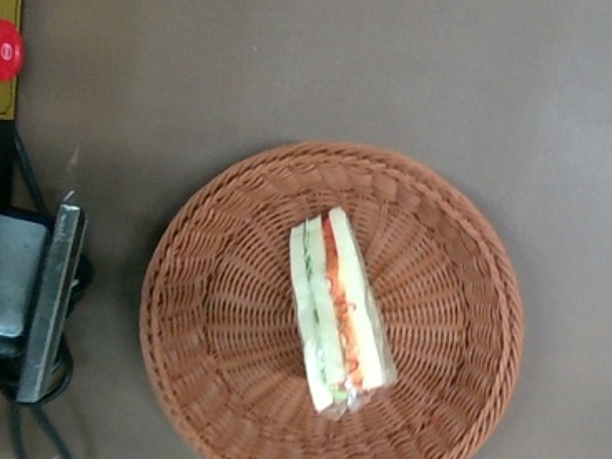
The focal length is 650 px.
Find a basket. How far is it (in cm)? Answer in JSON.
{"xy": [220, 370], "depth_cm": 54.6}
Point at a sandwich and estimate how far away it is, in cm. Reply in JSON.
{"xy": [343, 308], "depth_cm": 44.9}
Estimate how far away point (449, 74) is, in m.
0.504
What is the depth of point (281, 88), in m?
0.507
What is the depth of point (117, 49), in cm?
50.2
